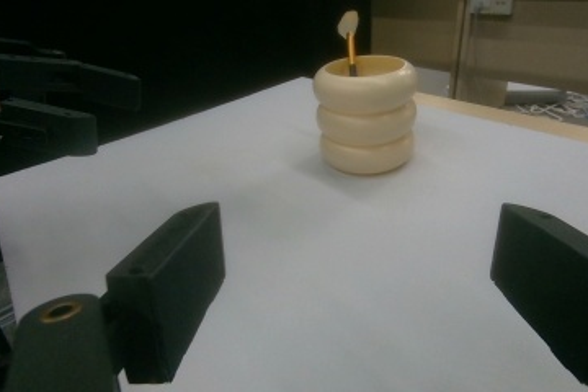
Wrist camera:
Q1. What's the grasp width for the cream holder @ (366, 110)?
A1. 3.7 inches or so.

